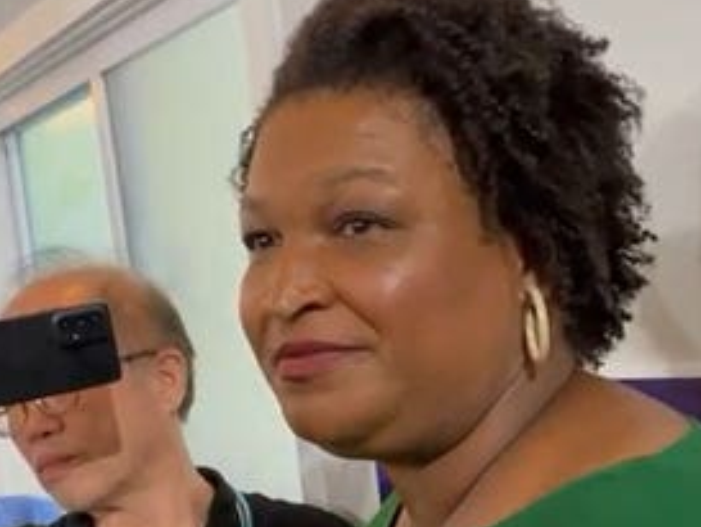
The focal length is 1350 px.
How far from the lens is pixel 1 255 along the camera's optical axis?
2843 millimetres

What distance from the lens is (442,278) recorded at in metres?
0.71

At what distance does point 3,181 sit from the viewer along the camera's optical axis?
113 inches

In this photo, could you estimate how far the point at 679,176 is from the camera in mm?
1077

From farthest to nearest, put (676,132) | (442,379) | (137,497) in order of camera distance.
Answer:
(137,497) > (676,132) > (442,379)

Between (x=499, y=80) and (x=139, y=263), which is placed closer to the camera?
(x=499, y=80)

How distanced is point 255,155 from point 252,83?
3.11 feet

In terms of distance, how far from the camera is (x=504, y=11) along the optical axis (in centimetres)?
78

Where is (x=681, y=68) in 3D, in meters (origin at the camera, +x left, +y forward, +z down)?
(-0.26, 1.07, -0.15)

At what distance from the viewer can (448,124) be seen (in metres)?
0.74

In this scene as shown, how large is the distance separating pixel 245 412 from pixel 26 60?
78cm

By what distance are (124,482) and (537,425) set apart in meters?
0.67

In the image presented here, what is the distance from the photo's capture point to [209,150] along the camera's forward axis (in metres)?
2.12

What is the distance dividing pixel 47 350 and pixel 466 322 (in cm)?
56

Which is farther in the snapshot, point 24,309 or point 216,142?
point 216,142

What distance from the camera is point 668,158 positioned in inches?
42.7

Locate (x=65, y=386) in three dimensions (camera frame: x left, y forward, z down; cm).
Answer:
(24, 116, 11)

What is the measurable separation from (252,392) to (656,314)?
1.06m

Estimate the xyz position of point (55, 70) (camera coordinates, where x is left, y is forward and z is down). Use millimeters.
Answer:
(535, 2479, -349)

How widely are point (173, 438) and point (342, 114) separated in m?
0.68

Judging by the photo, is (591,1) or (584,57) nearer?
(584,57)

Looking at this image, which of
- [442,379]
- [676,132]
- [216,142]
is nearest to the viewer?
[442,379]

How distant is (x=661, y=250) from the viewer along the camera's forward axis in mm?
1098
